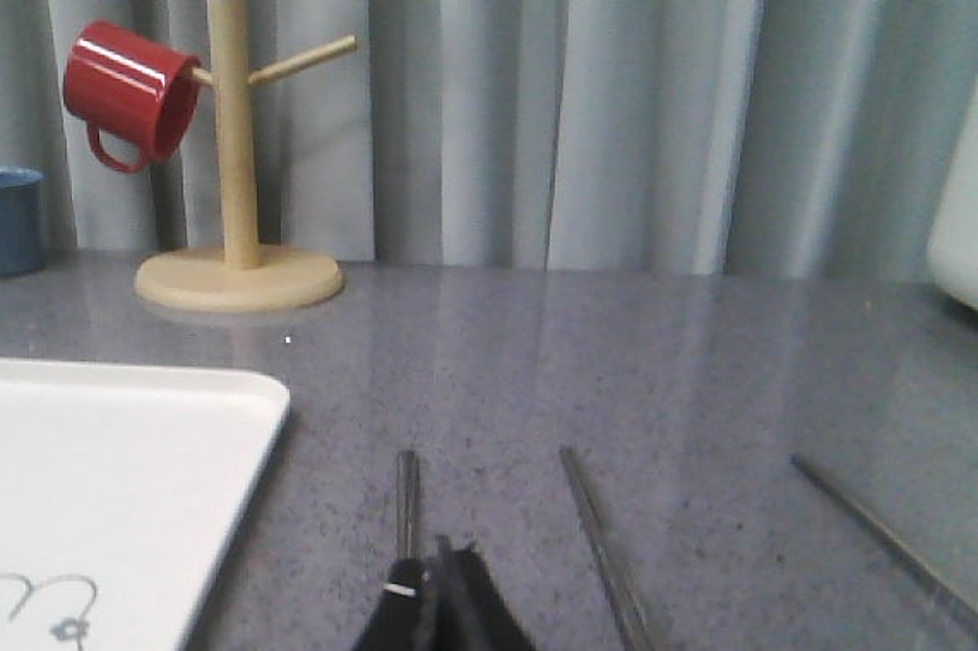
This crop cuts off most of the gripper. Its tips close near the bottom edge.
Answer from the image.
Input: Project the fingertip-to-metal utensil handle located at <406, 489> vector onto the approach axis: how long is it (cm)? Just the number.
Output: 22.2
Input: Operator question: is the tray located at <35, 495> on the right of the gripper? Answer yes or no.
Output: No
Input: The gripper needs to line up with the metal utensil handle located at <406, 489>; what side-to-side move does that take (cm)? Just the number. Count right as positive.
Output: -1.2
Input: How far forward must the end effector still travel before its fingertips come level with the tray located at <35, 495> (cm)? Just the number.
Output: 20.6
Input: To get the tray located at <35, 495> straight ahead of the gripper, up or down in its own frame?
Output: down
